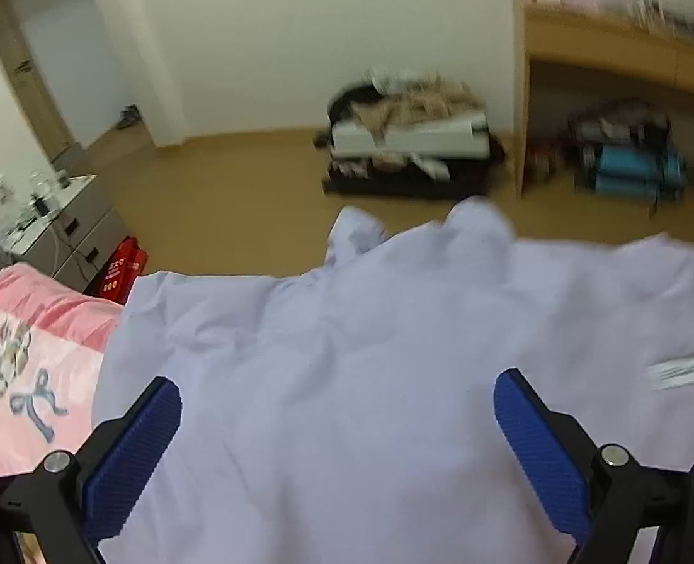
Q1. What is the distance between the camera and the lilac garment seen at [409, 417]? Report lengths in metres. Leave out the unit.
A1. 0.163

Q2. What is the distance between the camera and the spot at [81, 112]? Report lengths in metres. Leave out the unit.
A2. 2.552

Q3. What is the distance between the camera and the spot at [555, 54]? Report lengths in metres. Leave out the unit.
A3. 0.914

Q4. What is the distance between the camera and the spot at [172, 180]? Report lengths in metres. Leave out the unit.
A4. 1.951

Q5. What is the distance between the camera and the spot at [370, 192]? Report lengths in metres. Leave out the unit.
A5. 1.473

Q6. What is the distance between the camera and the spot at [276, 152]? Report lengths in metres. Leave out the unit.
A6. 1.918

